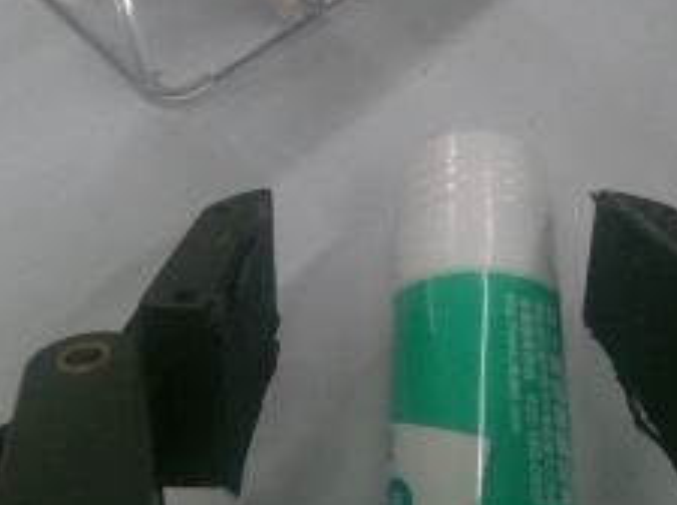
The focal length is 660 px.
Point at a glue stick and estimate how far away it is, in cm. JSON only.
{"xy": [479, 440], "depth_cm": 8.1}
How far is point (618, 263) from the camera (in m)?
0.088
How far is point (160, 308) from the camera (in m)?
0.067
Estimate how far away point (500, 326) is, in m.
0.089
